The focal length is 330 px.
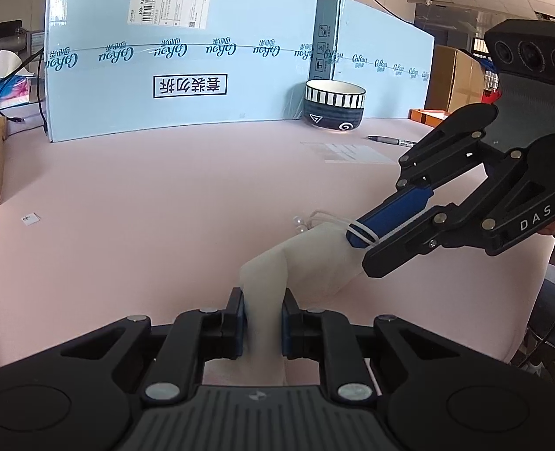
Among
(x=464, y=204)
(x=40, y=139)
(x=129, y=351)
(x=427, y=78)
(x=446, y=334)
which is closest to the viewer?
(x=129, y=351)

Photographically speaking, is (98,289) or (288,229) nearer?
(98,289)

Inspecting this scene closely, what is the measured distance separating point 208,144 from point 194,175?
11.2 centimetres

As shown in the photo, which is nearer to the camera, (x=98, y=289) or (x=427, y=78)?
(x=98, y=289)

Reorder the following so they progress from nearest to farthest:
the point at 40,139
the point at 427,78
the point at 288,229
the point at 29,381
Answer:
the point at 29,381 → the point at 288,229 → the point at 40,139 → the point at 427,78

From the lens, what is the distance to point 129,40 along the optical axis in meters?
0.400

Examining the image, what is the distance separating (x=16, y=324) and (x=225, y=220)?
0.570 ft

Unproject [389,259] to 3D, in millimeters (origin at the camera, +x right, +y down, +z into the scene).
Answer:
(60, 18, 169)

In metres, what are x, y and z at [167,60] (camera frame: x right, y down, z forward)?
(-0.171, -0.260, 0.450)

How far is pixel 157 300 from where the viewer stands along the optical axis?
17.3 cm

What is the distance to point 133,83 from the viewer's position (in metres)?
0.439

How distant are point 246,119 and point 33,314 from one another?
1.672 feet

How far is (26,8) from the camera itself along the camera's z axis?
2.241 meters

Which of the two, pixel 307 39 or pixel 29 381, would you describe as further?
pixel 307 39

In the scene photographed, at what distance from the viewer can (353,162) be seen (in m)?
0.430

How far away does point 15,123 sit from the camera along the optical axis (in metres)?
0.437

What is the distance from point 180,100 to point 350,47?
397 millimetres

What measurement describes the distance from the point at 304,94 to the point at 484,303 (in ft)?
1.763

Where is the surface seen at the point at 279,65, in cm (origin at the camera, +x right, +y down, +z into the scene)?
(0.7, -29.6, 56.1)

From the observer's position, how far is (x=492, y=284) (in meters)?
0.218

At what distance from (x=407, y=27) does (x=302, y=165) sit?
655 millimetres

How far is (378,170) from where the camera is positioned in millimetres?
416

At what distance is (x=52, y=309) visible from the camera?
148mm
